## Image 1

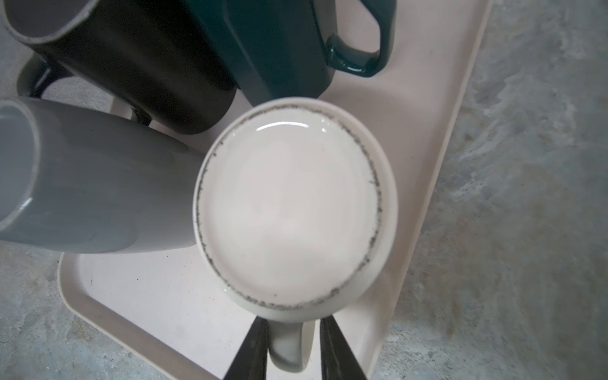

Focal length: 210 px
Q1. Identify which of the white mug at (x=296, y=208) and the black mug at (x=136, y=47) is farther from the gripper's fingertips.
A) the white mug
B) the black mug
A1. B) the black mug

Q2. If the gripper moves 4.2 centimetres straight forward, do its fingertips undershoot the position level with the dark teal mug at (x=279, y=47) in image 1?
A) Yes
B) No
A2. A) Yes

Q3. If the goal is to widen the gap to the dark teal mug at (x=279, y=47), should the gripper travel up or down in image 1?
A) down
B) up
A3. A) down

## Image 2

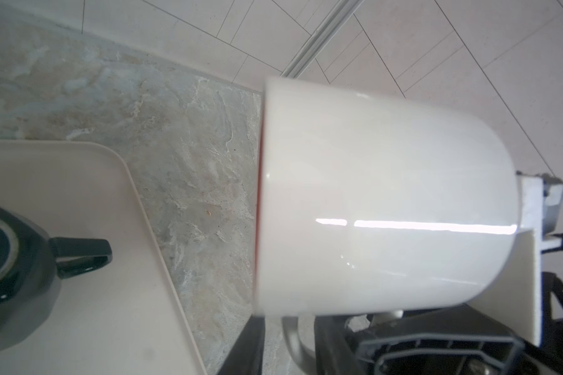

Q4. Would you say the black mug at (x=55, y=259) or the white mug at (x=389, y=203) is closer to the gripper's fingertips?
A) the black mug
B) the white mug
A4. B) the white mug

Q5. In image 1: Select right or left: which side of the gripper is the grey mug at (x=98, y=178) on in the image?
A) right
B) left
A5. B) left

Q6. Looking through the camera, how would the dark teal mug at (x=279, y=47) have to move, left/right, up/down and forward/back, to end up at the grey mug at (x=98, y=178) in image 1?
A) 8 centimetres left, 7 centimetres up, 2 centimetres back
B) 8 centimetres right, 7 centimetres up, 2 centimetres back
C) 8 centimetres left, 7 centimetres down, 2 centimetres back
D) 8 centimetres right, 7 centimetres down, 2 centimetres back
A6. C) 8 centimetres left, 7 centimetres down, 2 centimetres back

